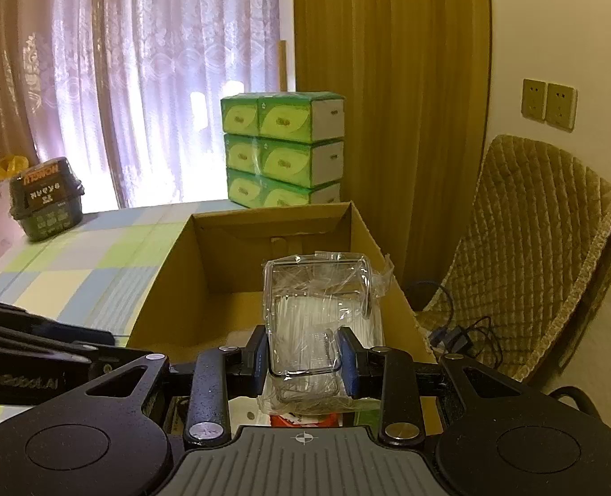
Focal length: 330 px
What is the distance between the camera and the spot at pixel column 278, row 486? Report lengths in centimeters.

4.3 centimeters.

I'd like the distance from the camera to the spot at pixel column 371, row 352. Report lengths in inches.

4.0 inches.

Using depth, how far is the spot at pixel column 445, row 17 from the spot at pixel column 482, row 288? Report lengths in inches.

26.5 inches.

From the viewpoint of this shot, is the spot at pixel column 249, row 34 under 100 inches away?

Yes.

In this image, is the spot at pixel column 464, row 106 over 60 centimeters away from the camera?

Yes.

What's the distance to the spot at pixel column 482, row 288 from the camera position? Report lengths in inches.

28.6 inches.

